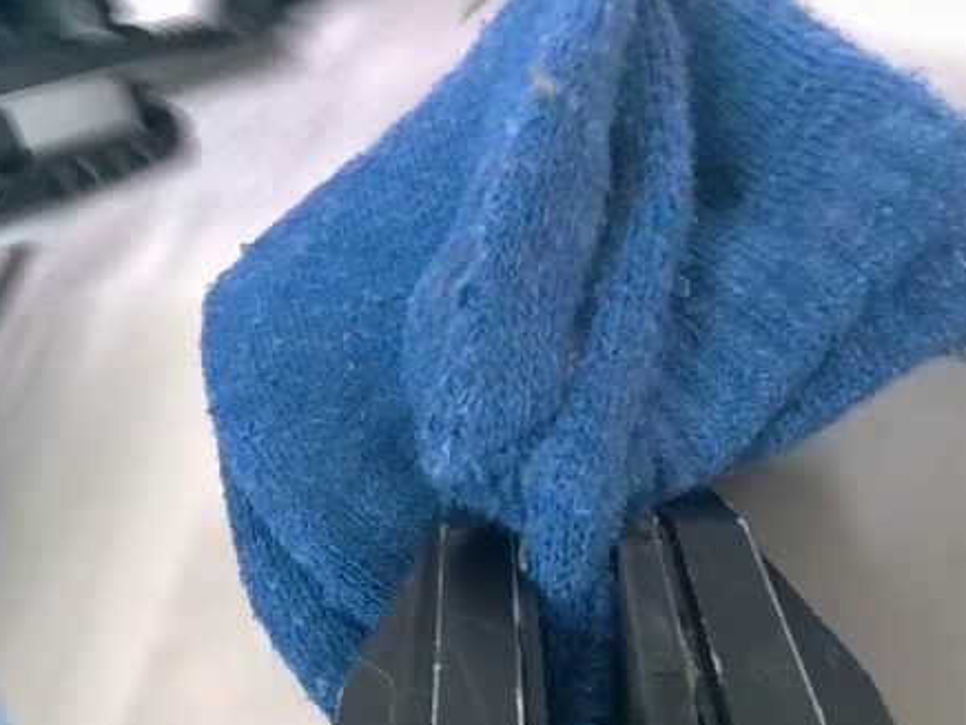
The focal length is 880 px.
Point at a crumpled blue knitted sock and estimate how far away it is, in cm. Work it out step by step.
Location: (663, 271)
Edges: (314, 699), (842, 38)
Size in the image = √((842 - 314)² + (699 - 38)²) = 846 px
Actual size ≈ 8.6 cm
Depth = focal length × actual size / size in the image = 880 × 8.6 / 846 = 8.9 cm
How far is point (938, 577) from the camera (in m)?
0.09
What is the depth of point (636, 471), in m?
0.08
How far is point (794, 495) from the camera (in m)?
0.09
